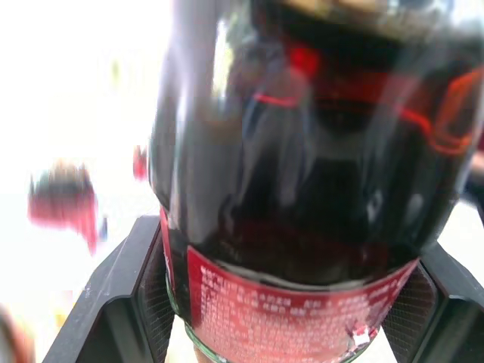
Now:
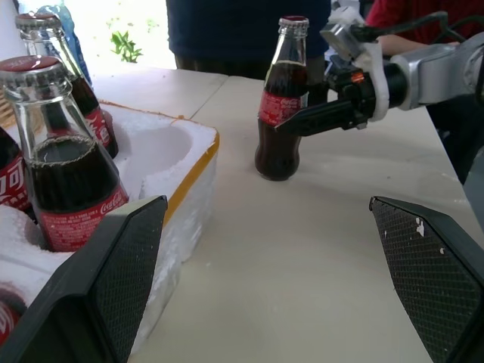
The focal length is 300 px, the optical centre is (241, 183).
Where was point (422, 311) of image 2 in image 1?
on the gripper
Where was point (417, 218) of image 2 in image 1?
on the gripper
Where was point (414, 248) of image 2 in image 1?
on the gripper
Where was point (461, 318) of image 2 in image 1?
on the gripper
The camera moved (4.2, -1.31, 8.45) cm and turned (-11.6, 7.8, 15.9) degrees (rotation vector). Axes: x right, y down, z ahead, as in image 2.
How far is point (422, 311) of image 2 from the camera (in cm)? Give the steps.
Match in image 1: it moves with the camera, so can't triangulate
Estimated depth ≈ 7.5 cm
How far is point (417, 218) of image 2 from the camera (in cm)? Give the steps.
Match in image 1: it moves with the camera, so can't triangulate
Estimated depth ≈ 7.7 cm
